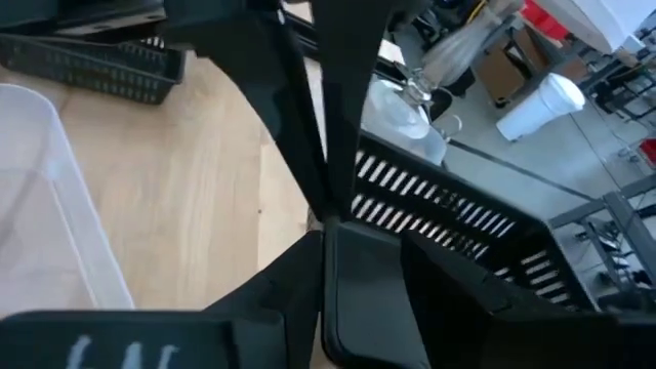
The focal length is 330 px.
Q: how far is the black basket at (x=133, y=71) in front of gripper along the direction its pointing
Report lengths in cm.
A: 21.9
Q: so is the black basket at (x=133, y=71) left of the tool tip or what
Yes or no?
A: Yes.
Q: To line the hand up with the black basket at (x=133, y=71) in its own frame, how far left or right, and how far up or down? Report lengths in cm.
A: left: 18.8 and up: 4.8
